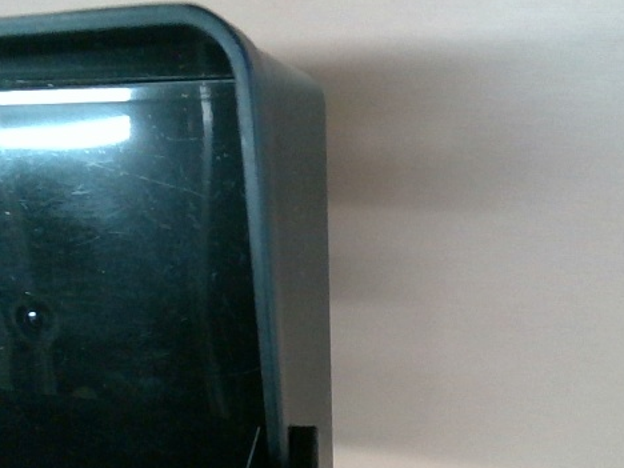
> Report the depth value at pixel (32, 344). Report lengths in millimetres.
245 mm.
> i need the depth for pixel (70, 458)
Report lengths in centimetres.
25.7 cm.
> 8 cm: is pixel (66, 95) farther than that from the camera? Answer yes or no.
Yes.
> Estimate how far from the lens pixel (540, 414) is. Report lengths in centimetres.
30.8 cm.
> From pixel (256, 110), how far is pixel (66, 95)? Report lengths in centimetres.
13.9 cm.
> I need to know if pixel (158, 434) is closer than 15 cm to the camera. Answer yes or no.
No.
